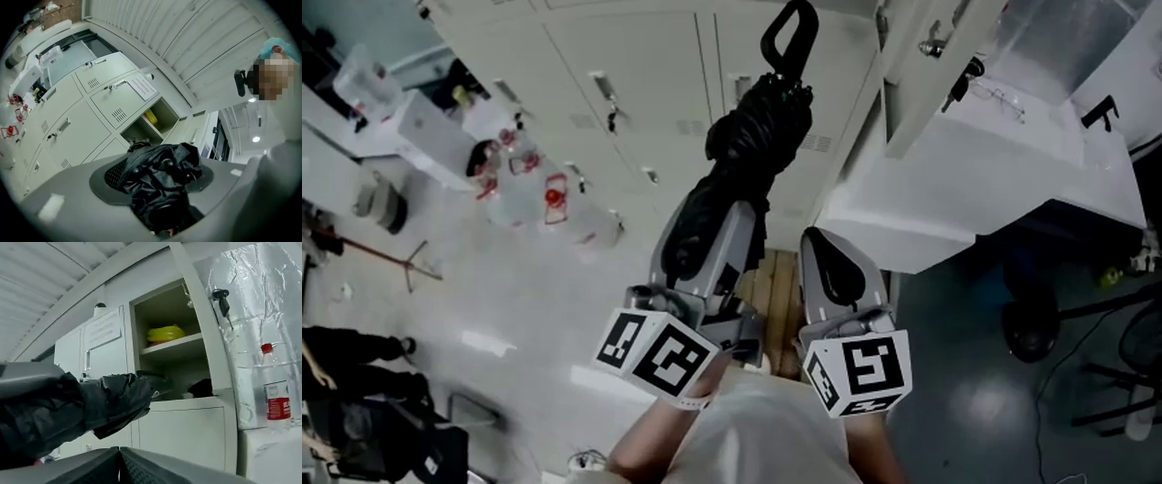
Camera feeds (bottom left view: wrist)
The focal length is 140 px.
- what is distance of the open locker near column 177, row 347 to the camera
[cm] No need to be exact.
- It's about 52 cm away.
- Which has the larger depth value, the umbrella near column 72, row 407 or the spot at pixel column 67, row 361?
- The spot at pixel column 67, row 361 is deeper.
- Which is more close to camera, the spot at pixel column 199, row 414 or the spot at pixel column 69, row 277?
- The spot at pixel column 199, row 414.
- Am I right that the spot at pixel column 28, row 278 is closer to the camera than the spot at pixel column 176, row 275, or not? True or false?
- False
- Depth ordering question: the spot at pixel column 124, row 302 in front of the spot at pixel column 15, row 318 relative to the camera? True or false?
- True
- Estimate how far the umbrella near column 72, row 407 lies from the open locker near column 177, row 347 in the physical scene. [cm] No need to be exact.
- The distance is about 45 cm.
